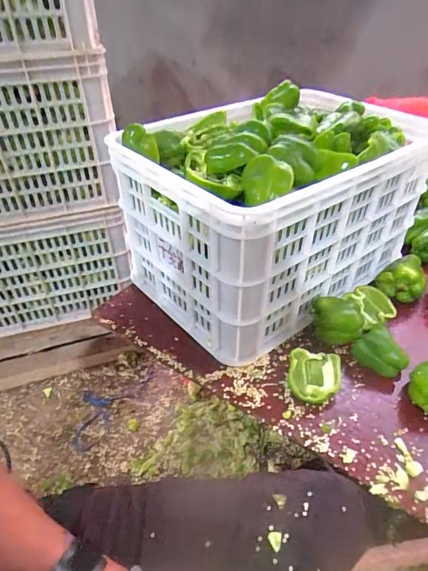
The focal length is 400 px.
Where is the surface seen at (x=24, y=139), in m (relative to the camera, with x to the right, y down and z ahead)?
(-0.345, -0.265, 0.741)

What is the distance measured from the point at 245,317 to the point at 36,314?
24.03 inches

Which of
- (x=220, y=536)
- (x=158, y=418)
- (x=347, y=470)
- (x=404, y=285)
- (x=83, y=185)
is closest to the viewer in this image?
(x=220, y=536)

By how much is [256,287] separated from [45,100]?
0.517 metres

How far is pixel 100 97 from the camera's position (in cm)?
73.8

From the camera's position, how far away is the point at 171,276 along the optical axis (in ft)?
2.249

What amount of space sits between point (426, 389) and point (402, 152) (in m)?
0.357

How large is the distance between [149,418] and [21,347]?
0.361m

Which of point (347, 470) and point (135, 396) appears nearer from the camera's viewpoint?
point (347, 470)

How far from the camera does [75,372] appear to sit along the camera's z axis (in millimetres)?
1065

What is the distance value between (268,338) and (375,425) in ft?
0.683

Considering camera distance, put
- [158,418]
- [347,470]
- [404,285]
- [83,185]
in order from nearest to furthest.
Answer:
[347,470] < [404,285] < [83,185] < [158,418]

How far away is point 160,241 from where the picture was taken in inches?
26.11

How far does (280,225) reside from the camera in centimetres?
49.9

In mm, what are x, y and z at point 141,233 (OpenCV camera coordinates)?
(-127, -91, 705)

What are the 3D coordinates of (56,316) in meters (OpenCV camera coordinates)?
(-0.383, 0.075, 0.978)

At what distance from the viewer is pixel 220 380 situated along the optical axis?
62.3cm

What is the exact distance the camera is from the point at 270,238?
504mm

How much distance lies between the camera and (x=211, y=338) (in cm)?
66.1

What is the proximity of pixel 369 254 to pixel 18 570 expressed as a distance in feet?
2.260

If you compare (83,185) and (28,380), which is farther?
(28,380)

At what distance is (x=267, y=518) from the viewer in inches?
17.68

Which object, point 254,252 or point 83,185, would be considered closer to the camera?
point 254,252
